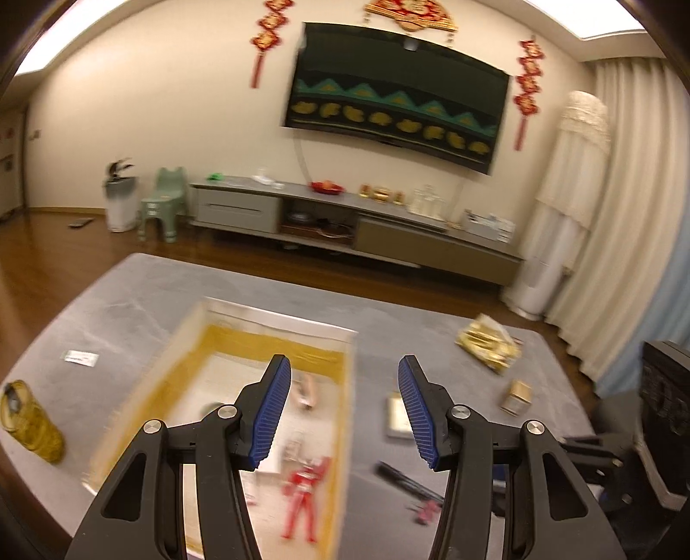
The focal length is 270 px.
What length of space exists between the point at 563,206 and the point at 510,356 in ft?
4.781

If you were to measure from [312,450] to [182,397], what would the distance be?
0.633 ft

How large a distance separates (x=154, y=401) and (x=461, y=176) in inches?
77.62

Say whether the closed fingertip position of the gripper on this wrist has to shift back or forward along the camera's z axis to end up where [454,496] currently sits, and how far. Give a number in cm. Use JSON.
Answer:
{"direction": "back", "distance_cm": 8.6}

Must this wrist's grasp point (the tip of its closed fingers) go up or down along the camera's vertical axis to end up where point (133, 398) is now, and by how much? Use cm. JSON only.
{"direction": "down", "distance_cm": 7.3}

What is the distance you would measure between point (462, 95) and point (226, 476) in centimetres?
190.9

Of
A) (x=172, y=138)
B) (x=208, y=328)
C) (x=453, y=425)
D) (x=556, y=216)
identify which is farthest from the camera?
(x=172, y=138)

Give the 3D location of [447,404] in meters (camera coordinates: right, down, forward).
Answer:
(0.037, 0.040, 0.084)

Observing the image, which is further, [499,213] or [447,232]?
[499,213]

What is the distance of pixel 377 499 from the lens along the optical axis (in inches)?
10.21

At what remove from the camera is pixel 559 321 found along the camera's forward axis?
5.098 feet

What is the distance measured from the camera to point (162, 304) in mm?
477

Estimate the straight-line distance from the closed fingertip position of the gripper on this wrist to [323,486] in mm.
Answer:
245

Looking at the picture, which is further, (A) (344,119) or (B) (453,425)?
(A) (344,119)

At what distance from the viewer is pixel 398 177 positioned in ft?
5.469

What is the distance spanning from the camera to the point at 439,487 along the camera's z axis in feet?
0.907

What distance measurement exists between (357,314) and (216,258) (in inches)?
53.42

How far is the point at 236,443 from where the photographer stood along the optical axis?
66 millimetres

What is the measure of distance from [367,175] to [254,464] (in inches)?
72.08

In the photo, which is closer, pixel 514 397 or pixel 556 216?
pixel 514 397

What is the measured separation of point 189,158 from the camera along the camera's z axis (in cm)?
161.3

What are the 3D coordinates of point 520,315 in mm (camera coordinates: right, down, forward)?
(1313, 171, 1668)

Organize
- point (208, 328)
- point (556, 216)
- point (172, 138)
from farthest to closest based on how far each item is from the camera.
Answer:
point (172, 138) > point (556, 216) > point (208, 328)

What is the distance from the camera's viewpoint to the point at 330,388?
1.309 ft

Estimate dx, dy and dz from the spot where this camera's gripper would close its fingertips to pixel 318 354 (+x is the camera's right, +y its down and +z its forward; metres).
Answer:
(-0.038, 0.055, 0.244)

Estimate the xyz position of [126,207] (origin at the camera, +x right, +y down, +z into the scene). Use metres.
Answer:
(-1.837, -0.715, 1.584)

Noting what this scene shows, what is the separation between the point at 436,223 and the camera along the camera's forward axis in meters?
1.529
